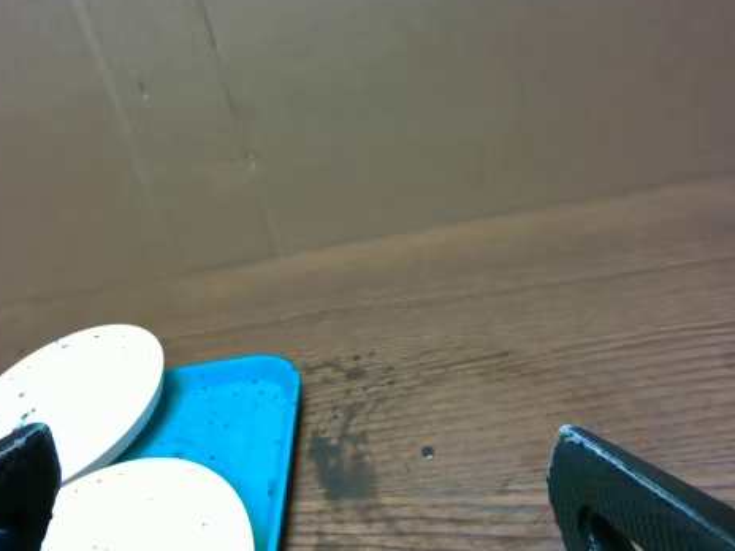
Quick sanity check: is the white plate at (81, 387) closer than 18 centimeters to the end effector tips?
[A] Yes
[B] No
[B] No
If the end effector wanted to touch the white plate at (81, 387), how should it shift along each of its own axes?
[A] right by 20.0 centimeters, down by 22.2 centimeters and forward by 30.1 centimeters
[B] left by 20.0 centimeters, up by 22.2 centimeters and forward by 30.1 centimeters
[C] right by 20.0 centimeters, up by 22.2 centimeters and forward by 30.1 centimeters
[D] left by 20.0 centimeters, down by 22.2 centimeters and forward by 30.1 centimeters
[D] left by 20.0 centimeters, down by 22.2 centimeters and forward by 30.1 centimeters
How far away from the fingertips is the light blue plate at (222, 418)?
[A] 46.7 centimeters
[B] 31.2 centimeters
[B] 31.2 centimeters
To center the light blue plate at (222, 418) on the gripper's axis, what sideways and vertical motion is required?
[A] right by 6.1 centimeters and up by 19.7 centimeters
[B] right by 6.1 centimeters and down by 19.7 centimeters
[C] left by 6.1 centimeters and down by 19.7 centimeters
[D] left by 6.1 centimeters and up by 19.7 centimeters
[C] left by 6.1 centimeters and down by 19.7 centimeters
